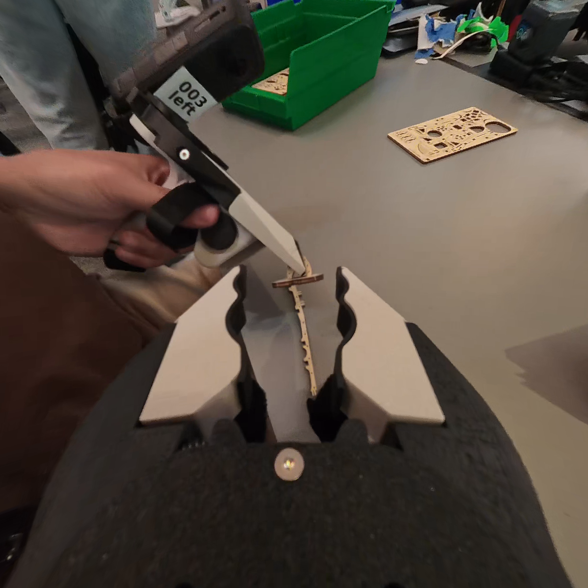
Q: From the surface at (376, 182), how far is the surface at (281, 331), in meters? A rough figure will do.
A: I'd say 0.25 meters.
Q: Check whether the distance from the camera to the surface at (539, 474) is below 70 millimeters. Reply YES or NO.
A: NO
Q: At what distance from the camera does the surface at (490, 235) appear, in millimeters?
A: It's 271 millimeters away.
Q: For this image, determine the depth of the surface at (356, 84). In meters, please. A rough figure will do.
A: Its depth is about 0.48 meters.
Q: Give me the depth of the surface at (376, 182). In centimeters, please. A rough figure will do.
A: Approximately 33 centimeters.
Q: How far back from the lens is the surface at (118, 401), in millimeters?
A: Somewhere near 65 millimeters.
